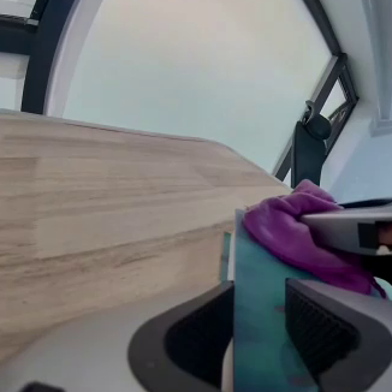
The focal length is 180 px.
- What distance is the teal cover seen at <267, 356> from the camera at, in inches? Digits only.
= 2.9
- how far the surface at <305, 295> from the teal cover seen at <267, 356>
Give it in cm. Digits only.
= 4.3
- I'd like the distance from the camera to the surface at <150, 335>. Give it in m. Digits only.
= 0.052
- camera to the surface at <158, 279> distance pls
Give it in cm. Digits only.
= 13.3
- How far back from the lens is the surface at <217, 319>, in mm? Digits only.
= 78
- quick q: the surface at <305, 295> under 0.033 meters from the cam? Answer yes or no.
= no
